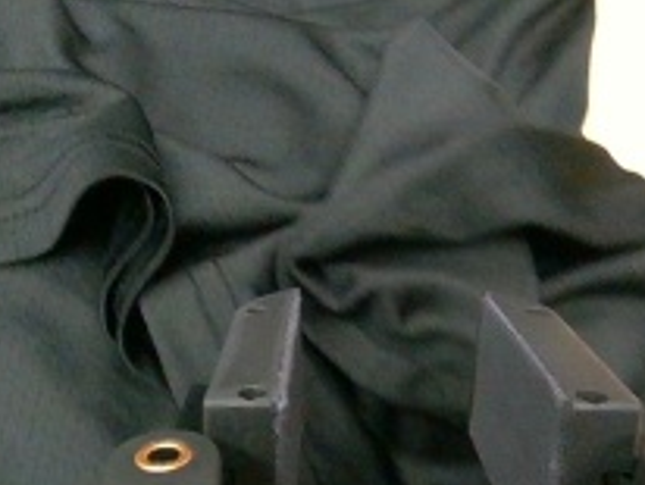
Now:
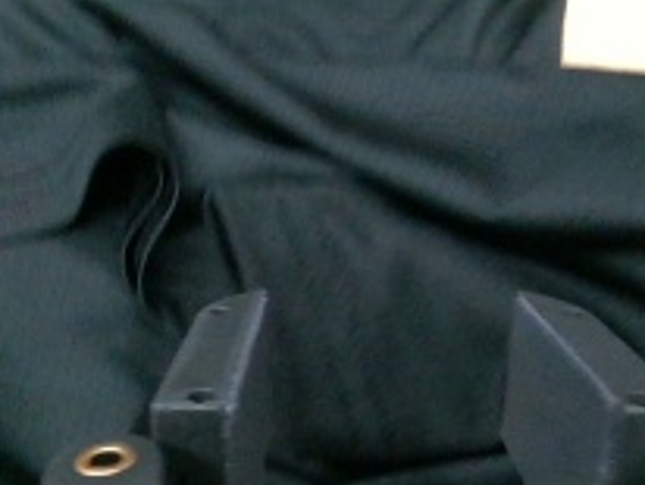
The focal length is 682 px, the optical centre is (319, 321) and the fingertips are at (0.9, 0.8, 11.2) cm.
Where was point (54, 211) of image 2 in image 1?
[31, 240]
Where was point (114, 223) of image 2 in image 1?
[96, 257]
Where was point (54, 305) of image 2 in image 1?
[25, 347]
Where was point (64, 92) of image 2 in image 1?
[48, 105]
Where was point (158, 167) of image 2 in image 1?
[146, 197]
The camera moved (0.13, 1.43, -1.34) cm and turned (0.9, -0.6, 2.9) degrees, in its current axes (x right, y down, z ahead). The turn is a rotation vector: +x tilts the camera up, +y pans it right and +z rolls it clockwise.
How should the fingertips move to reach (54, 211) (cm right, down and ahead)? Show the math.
Same point in image 1: (31, 240)
Lens distortion: small
Corrected for the turn = (31, 240) rotated by (-0.9, 0.6, -2.9) degrees = (36, 266)
Parallax in y = 266 − 211 = 55 px
Pixels from centre = 266 − 321 = -55 px
Depth = (focal length × move down − pixels from centre × move ahead) / parallax = (682 × 1.43 − (-55) × (-1.34)) / 55 = (975.26 − 73.7) / 55 = 901.56 / 55 = 16.4 cm
Right of the camera = (x − centre x) × depth / focal length = (54 − 319) × 16.4 / 682 = -6.4 cm
Down from the camera = (y − centre y) × depth / focal length = (211 − 321) × 16.4 / 682 = -2.6 cm
From the fingertips = (right, down, depth) − fingertips = (-6.4, -2.6, 16.4) − (0.9, 0.8, 11.2) = (-7.3, -3.4, 5.2) cm
Between the fingers? no
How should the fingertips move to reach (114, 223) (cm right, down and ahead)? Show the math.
Same point in image 1: (96, 257)
Lens distortion: small
Corrected for the turn = (96, 257) rotated by (-0.9, 0.6, -2.9) degrees = (101, 279)
Parallax in y = 279 − 223 = 56 px
Pixels from centre = 279 − 321 = -42 px
Depth = (focal length × move down − pixels from centre × move ahead) / parallax = (682 × 1.43 − (-42) × (-1.34)) / 56 = (975.26 − 56.28) / 56 = 918.98 / 56 = 16.4 cm
Right of the camera = (x − centre x) × depth / focal length = (114 − 319) × 16.4 / 682 = -4.9 cm
Down from the camera = (y − centre y) × depth / focal length = (223 − 321) × 16.4 / 682 = -2.4 cm
From the fingertips = (right, down, depth) − fingertips = (-4.9, -2.4, 16.4) − (0.9, 0.8, 11.2) = (-5.8, -3.2, 5.2) cm
Between the fingers? no
